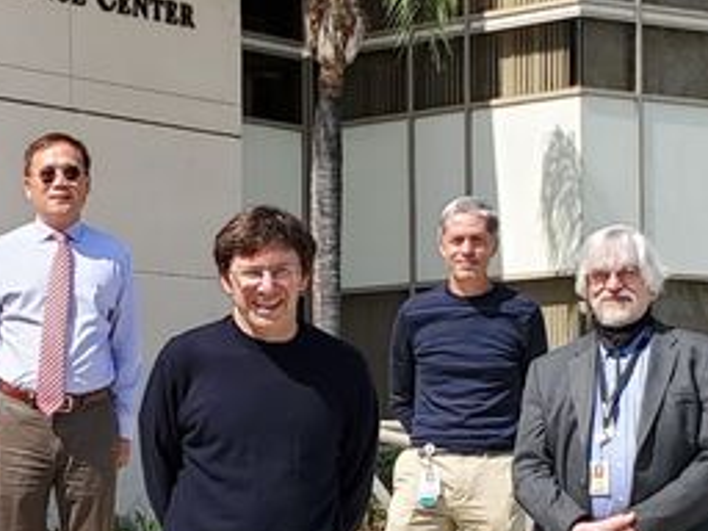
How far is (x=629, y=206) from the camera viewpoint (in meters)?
23.4

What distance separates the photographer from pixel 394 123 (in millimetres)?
24697

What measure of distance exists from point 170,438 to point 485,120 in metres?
18.2

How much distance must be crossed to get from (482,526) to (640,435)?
125 centimetres

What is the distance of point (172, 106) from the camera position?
23294 millimetres

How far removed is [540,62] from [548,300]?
233 centimetres

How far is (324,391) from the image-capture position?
5789 millimetres

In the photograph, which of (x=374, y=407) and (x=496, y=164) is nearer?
(x=374, y=407)

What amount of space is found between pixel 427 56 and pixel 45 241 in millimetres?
16343

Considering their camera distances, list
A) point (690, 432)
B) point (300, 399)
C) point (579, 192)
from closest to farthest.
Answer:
point (300, 399) < point (690, 432) < point (579, 192)

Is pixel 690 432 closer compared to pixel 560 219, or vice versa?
pixel 690 432

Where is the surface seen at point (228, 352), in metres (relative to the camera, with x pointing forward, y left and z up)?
(5.80, 0.31, -0.21)

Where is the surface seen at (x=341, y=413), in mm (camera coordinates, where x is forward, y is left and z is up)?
(5809, 30, -360)

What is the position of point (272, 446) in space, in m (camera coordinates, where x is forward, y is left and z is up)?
(5.70, 0.19, -0.43)

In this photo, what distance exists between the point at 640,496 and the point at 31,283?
226cm

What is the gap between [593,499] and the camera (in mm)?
7500

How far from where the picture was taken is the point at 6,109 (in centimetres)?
2160

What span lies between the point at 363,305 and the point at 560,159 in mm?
2862

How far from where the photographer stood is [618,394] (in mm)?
7541

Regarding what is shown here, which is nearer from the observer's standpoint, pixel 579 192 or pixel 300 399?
pixel 300 399

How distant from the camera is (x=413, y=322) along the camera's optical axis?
28.7 ft

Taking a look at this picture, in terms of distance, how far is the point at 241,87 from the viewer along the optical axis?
24.5 metres

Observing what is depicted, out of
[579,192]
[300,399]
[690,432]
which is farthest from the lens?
[579,192]
